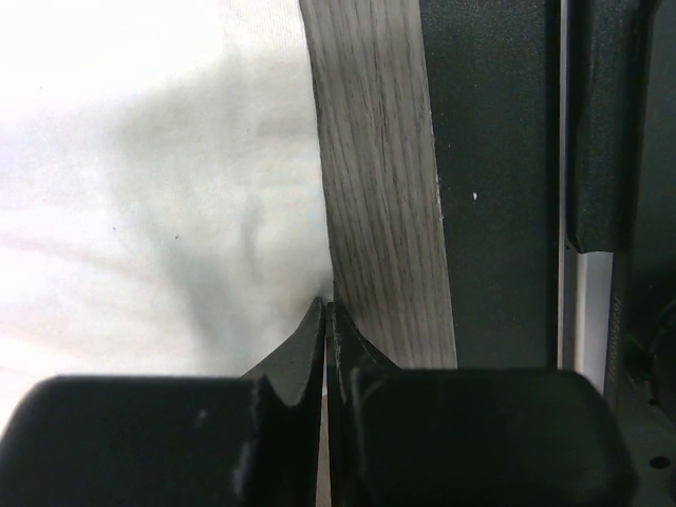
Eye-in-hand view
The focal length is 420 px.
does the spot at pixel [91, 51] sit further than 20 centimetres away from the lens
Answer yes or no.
No.
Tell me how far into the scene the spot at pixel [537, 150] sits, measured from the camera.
Around 13.5 centimetres.
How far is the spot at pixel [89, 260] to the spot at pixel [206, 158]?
Around 5.6 centimetres.
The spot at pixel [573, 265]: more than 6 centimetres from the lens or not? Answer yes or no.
Yes.
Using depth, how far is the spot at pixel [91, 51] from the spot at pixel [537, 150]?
Around 14.0 centimetres.
